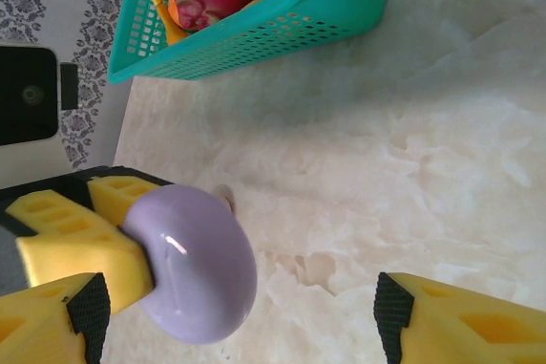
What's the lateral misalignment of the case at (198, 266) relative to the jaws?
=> 0.5 in left or so.
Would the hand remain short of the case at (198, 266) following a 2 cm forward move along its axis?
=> no
